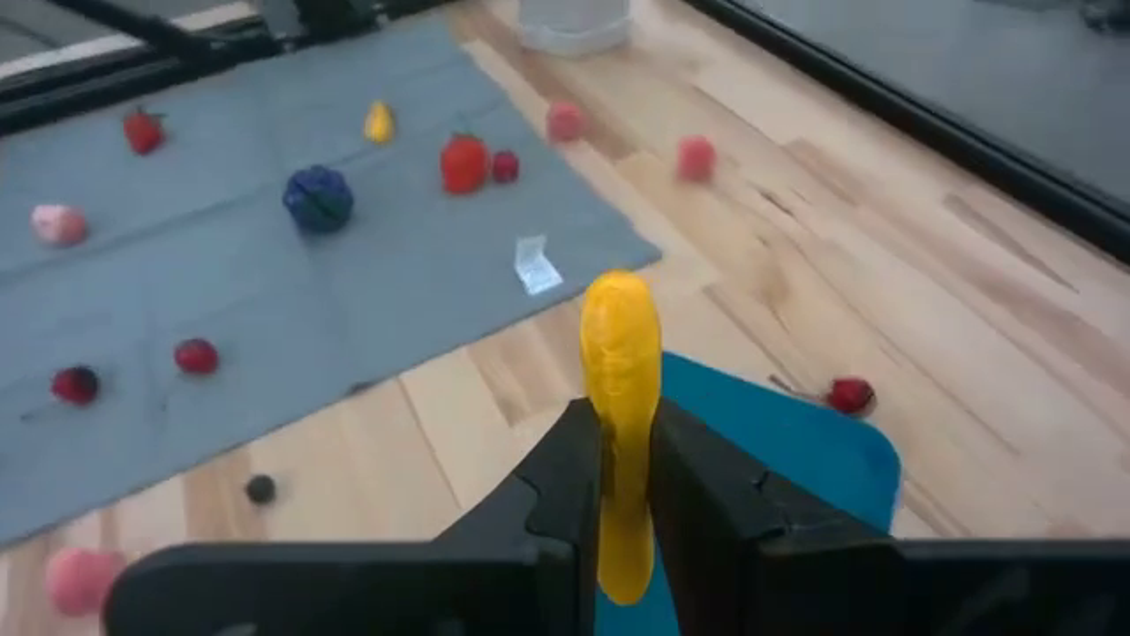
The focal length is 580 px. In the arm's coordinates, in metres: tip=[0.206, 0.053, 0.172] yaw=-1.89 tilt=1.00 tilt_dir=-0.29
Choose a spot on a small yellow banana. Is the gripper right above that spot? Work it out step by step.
Small yellow banana: pixel (622, 343)
Spot straight below the gripper: (621, 418)
Gap right in the picture ≈ -0.001 m
Gap up in the picture ≈ 0.005 m
Picture right, in the arm's axes = (cos(yaw), sin(yaw)) = (cos(-1.89), sin(-1.89)) = (-0.314, -0.949)
Picture up, in the arm's axes = (-sin(yaw), cos(yaw)) = (0.949, -0.314)
Move = gap right × picture right + gap up × picture up = -0.001 × (-0.314, -0.949) + 0.005 × (0.949, -0.314) = (0.005, -0.001) m
Goal = tip + move = (0.206, 0.053) + (0.005, -0.001) = (0.211, 0.052) m
Distance to move = √(0.005² + (-0.001)²) = 0.005 m
Lined up (within 0.02 m)? 0.005 < 0.02, so yes
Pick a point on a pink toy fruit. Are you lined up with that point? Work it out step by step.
Pink toy fruit: pixel (696, 149)
Spot straight below the gripper: (621, 418)
Gap right in the picture ≈ 0.080 m
Gap up in the picture ≈ 0.321 m
Picture right, in the arm's axes = (cos(yaw), sin(yaw)) = (cos(-1.89), sin(-1.89)) = (-0.314, -0.949)
Picture up, in the arm's axes = (-sin(yaw), cos(yaw)) = (0.949, -0.314)
Move = gap right × picture right + gap up × picture up = 0.080 × (-0.314, -0.949) + 0.321 × (0.949, -0.314) = (0.280, -0.177) m
Goal = tip + move = (0.206, 0.053) + (0.280, -0.177) = (0.486, -0.124) m
Distance to move = √(0.280² + (-0.177)²) = 0.331 m
Lined up (within 0.02 m)? 0.331 ≥ 0.02, so no
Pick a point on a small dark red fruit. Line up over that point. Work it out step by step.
Small dark red fruit: pixel (76, 380)
Spot straight below the gripper: (621, 418)
Gap right in the picture ≈ -0.323 m
Gap up in the picture ≈ 0.127 m
Picture right, in the arm's axes = (cos(yaw), sin(yaw)) = (cos(-1.89), sin(-1.89)) = (-0.314, -0.949)
Picture up, in the arm's axes = (-sin(yaw), cos(yaw)) = (0.949, -0.314)
Move = gap right × picture right + gap up × picture up = -0.323 × (-0.314, -0.949) + 0.127 × (0.949, -0.314) = (0.222, 0.267) m
Goal = tip + move = (0.206, 0.053) + (0.222, 0.267) = (0.428, 0.320) m
Distance to move = √(0.222² + 0.267²) = 0.347 m
Lined up already (within 0.02 m)? 0.347 ≥ 0.02, so no
